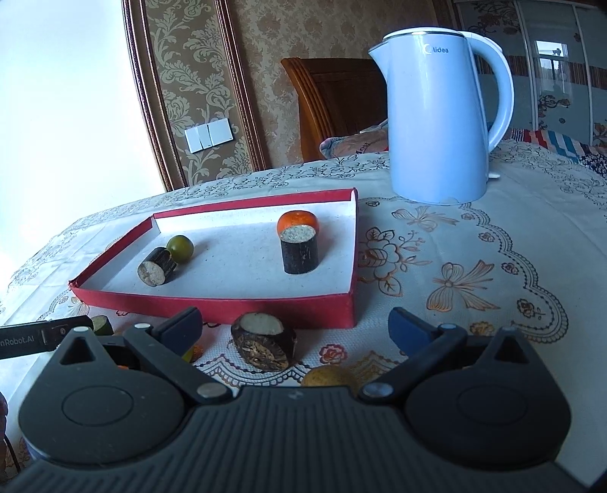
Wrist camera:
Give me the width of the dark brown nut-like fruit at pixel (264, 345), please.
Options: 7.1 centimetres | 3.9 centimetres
3.9 centimetres

